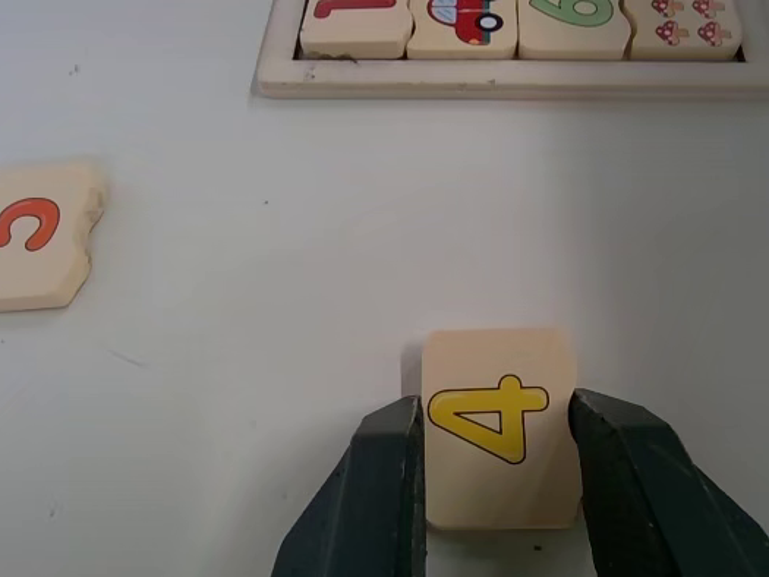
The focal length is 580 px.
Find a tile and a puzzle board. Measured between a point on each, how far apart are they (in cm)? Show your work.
Tile: at (497, 387), depth ≈ 9.9 cm
Puzzle board: at (465, 47), depth ≈ 14.0 cm
Offset across the image ≈ 8.1 cm
Depth offset = 14.0 − 9.9 = 4.1 cm
Distance = √(offset across the image² + depth offset²) = √(8.1² + 4.1²) = 9.1 cm
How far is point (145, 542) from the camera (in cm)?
9.3
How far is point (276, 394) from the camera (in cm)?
10.5
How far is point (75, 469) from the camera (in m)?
0.10
